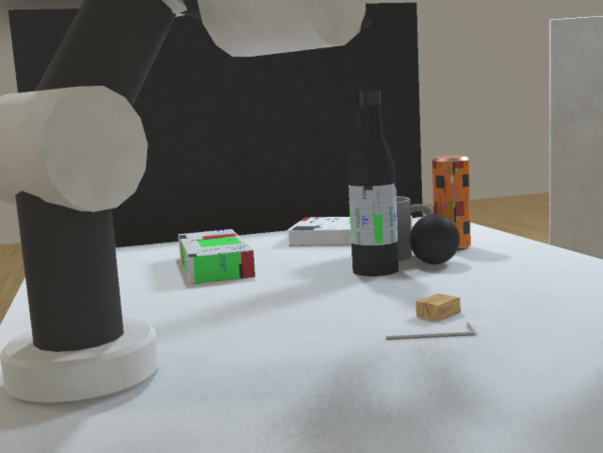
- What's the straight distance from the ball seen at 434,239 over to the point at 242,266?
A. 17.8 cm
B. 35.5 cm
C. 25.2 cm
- C
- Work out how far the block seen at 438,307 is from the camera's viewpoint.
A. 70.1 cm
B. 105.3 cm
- A
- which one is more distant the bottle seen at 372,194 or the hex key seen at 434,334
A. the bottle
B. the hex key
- A
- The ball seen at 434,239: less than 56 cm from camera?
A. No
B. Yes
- A
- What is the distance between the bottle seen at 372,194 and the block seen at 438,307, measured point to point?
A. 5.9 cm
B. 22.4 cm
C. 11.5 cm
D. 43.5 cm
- B
